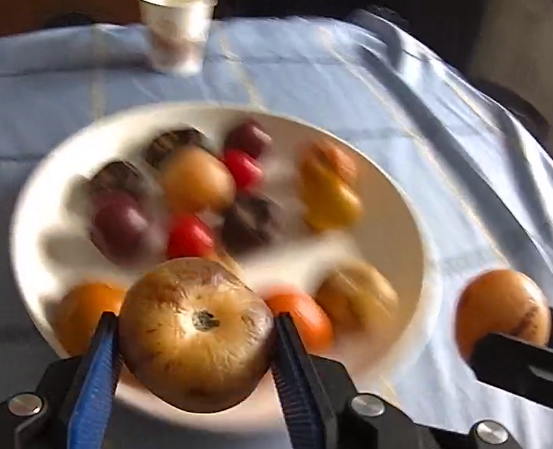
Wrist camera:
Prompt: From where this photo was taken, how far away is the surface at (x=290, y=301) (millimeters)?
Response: 198

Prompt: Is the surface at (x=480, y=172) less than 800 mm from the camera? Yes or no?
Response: yes

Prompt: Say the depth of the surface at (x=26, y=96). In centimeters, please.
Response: 36.8

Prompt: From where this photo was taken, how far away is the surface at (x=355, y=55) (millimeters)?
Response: 570

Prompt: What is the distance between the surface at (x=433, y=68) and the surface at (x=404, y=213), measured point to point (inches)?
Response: 14.7

